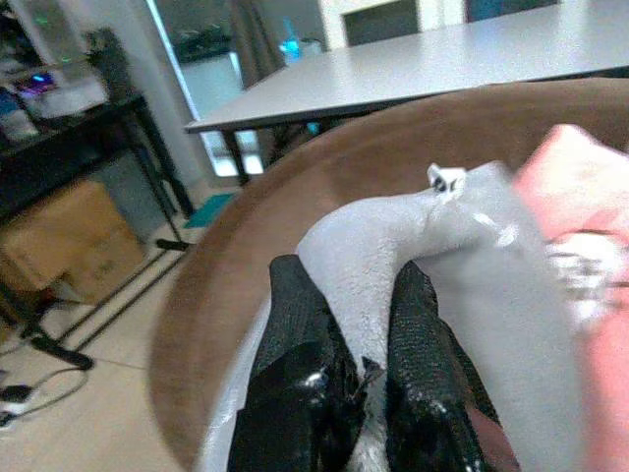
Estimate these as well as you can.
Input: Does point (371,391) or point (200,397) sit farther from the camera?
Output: point (200,397)
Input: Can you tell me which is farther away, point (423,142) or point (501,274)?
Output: point (423,142)
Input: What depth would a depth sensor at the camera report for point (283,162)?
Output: approximately 597 mm
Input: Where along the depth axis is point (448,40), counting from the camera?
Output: approximately 956 mm
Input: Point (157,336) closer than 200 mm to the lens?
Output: no
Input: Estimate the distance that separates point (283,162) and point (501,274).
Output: approximately 496 mm
